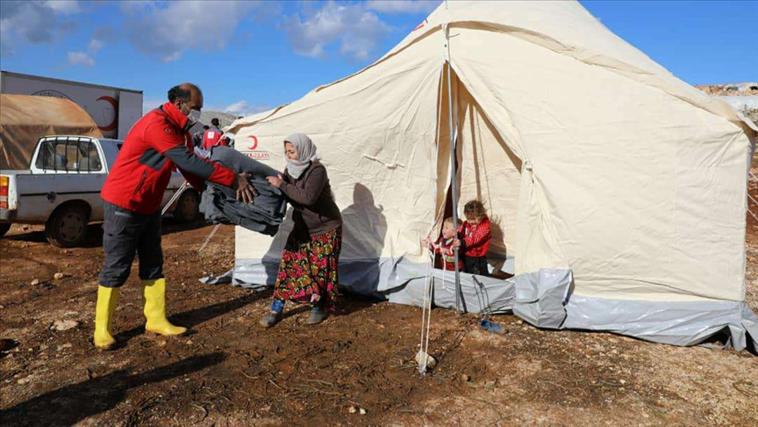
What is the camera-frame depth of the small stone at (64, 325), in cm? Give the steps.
Edges: (51, 326), (78, 324)
Real size parallel to the image plane: about 22.3 cm
Size in pixels = sqrt((78 - 51)^2 + (326 - 324)^2) = 27 px
Focal length: about 520 px
Distance = focal length * real size / size in pixels = 520 * 22.3 / 27 = 429.5 cm
